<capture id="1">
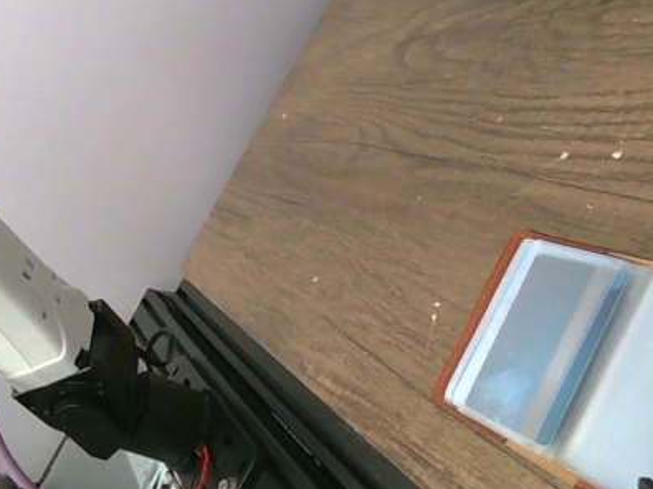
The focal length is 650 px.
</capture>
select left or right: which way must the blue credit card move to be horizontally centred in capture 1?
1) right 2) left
2) left
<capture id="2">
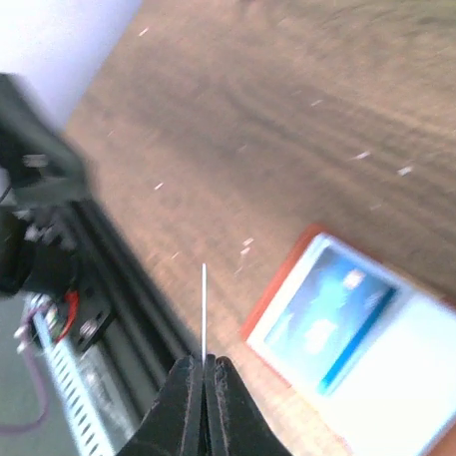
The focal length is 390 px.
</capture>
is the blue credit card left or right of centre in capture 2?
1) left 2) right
2) right
